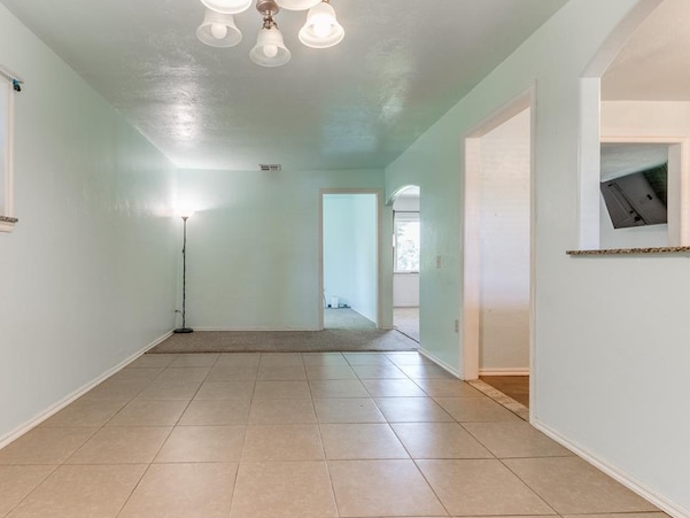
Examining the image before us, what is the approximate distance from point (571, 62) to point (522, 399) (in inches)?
87.6

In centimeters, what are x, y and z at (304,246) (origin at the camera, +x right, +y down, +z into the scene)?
(-60, -19, 591)

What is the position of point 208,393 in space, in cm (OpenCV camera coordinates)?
(-103, 101, 294)

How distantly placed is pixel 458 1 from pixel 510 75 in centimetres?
78

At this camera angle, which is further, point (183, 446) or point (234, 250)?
point (234, 250)

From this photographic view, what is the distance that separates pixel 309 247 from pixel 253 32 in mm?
3768

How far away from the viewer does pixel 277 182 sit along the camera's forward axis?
232 inches

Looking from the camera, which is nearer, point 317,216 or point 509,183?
point 509,183

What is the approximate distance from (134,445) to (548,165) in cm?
276

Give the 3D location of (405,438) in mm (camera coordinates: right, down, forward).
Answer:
(340, 1004, 2209)

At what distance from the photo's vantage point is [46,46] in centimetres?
245

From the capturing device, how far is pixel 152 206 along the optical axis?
178 inches

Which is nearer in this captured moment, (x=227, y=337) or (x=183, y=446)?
(x=183, y=446)

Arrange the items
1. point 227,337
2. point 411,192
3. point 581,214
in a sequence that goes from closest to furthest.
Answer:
point 581,214
point 227,337
point 411,192

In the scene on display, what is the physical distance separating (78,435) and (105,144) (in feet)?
7.55

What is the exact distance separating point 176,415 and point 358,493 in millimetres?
1412

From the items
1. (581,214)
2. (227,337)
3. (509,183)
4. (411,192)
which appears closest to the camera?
(581,214)

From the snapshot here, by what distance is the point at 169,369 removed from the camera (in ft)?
11.8

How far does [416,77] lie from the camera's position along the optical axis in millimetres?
2904

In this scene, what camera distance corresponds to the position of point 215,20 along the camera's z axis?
5.57 feet

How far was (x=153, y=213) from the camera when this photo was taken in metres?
4.57

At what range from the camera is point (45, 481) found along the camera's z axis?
5.61 ft

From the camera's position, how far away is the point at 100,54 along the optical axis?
256cm
